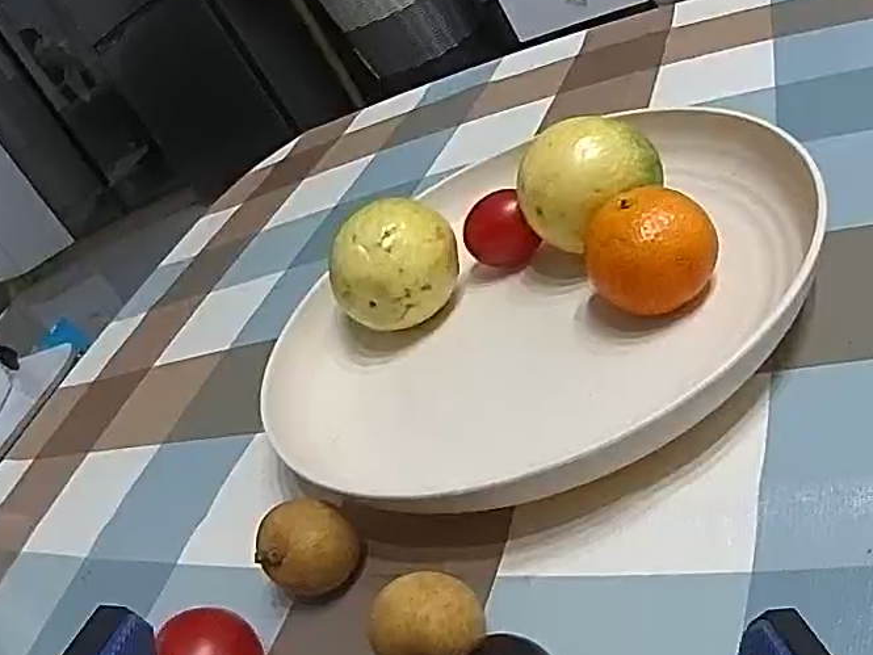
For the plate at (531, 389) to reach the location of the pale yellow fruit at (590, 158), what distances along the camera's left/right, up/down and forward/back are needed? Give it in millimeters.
20 mm to the right; 75 mm up; 2 mm forward

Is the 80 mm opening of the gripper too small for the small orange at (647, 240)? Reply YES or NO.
NO

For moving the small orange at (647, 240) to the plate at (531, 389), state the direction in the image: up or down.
down

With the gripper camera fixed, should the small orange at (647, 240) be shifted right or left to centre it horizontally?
left

